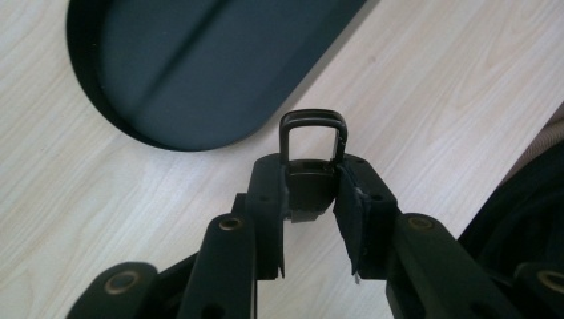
Q1. Answer this for the image: point <252, 91> closer to the camera than the fob @ <309, 184>? Format: JSON
A1. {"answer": false}

Q2. whats closer to the camera point <534, 150> or point <210, 201>
Format: JSON
A2. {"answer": "point <210, 201>"}

Q3. Estimate the distance from the camera to point <234, 185>. Give it in mm. Format: JSON
A3. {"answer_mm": 224}

Q4. Give me the depth of point <367, 156>. Give it in mm. Format: JSON
A4. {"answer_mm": 232}

Q5. Where along the depth axis is point <482, 69>, counting from the camera in mm? Format: JSON
A5. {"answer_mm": 238}

Q6. Compute the norm of the vector from the fob @ <309, 184> to point <181, 19>. Give it in mm. Format: JSON
A6. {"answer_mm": 188}

